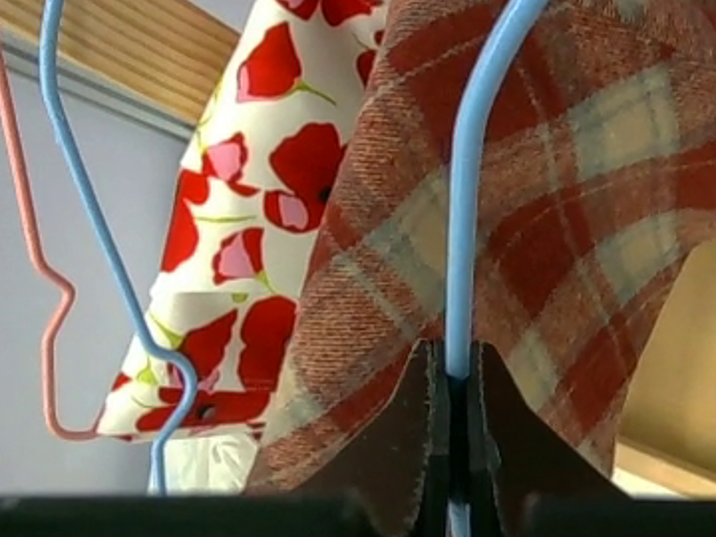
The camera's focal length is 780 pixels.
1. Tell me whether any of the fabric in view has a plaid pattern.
Yes, one of the fabrics has a plaid pattern.
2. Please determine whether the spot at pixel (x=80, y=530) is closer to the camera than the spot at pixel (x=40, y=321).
yes
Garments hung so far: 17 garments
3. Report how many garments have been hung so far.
So far, 17 garments have been hung.
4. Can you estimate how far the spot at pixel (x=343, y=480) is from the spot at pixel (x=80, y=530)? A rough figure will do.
51 millimeters
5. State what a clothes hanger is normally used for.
Hanging up clothes.
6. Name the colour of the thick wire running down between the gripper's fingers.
The wire is light blue.
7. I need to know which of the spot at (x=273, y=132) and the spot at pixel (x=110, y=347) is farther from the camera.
the spot at pixel (x=110, y=347)
